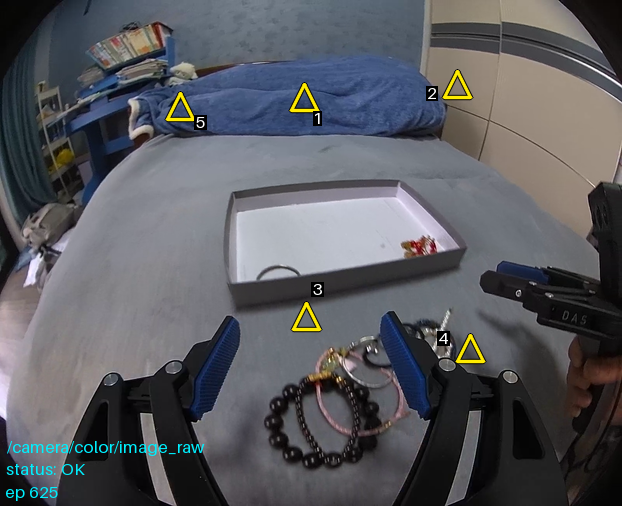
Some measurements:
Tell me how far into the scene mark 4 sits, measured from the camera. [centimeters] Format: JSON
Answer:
{"estimate_cm": 19.4}
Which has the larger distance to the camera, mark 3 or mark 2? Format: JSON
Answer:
{"estimate": "mark 2"}
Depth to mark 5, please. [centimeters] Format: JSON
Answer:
{"estimate_cm": 72.3}
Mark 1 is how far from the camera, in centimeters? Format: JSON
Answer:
{"estimate_cm": 81.2}
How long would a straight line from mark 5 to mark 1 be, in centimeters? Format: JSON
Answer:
{"estimate_cm": 51.4}
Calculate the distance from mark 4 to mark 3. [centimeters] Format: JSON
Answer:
{"estimate_cm": 17.5}
